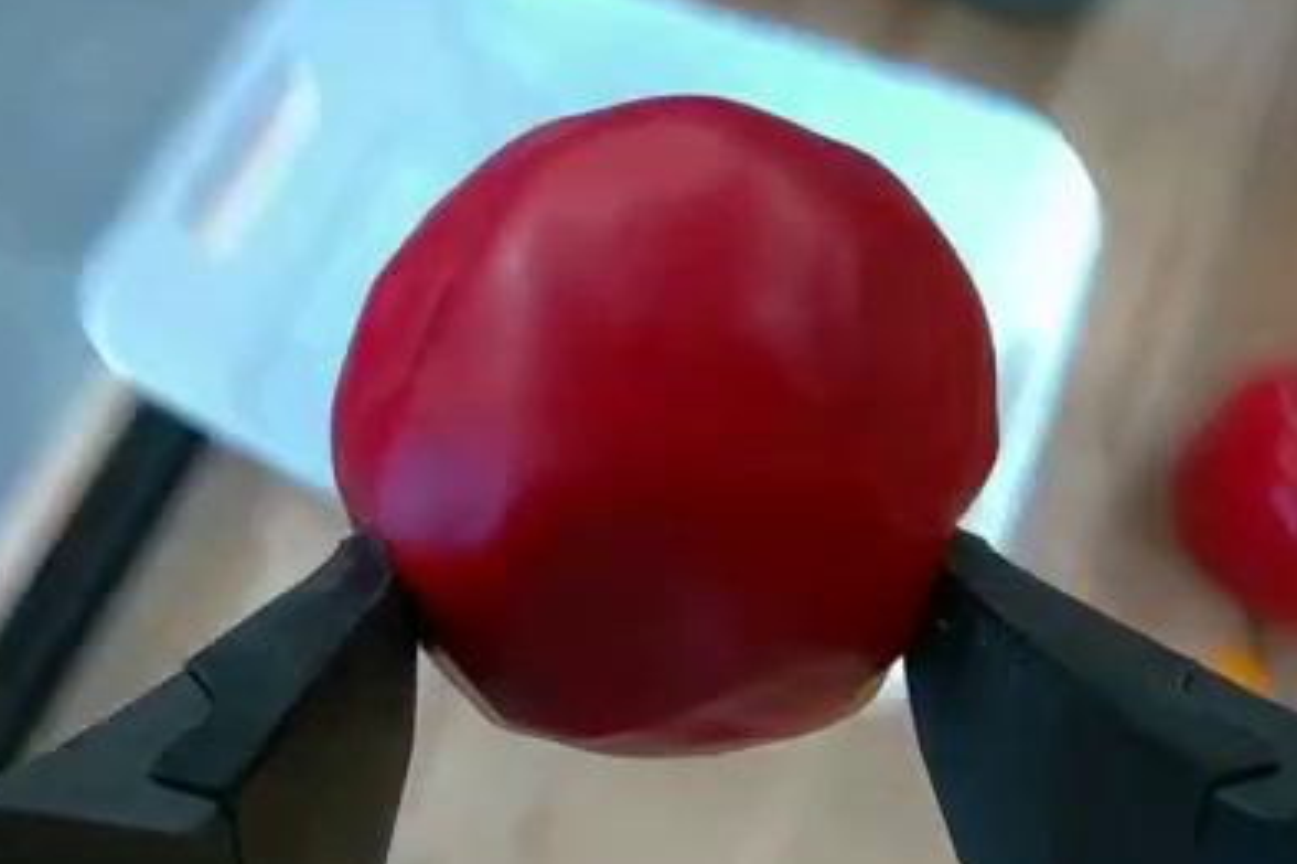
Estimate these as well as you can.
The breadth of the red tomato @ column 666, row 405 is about 52 mm.
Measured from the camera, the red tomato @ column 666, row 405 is 79 mm away.
